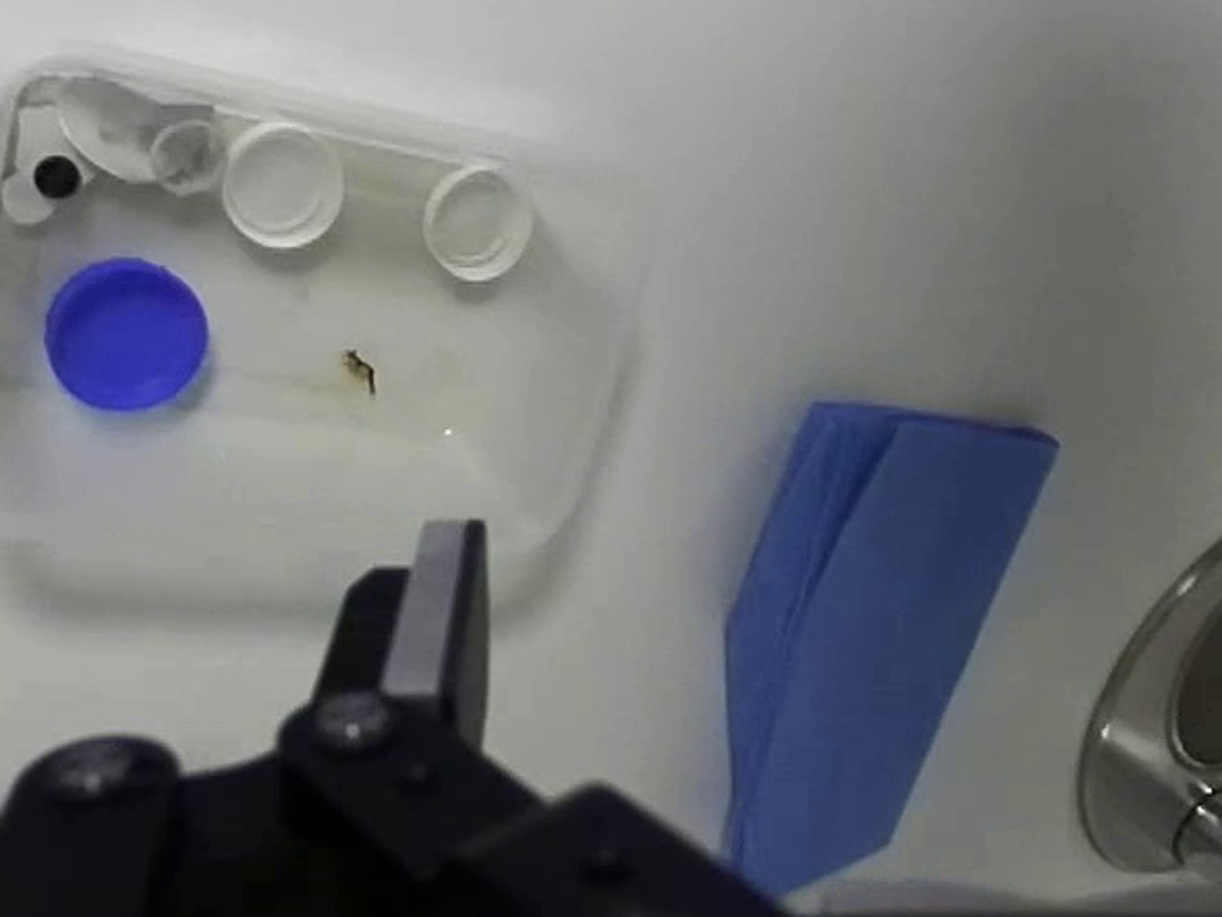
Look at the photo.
Prompt: Of the two, the blue cloth at pixel (907,490) and the cap at pixel (123,314), which one is farther back?
(1) the blue cloth
(2) the cap
Response: 1

Prompt: How wide is the cap at pixel (123,314) from the gripper's point of view?
(1) 4 centimetres
(2) 2 centimetres
Response: 1

